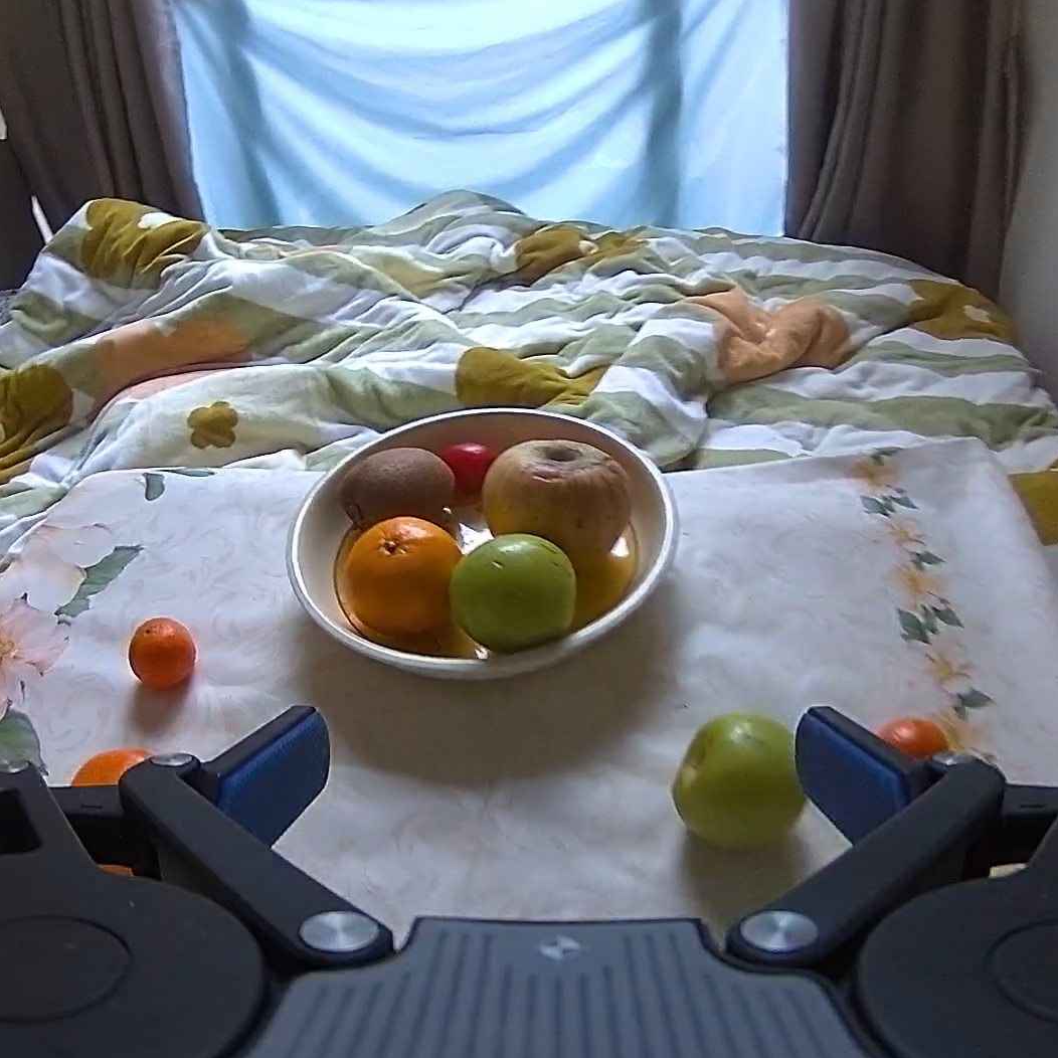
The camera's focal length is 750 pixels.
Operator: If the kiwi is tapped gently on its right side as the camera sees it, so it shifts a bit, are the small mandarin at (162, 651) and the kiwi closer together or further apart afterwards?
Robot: closer together
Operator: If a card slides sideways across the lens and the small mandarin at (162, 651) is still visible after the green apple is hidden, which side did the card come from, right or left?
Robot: right
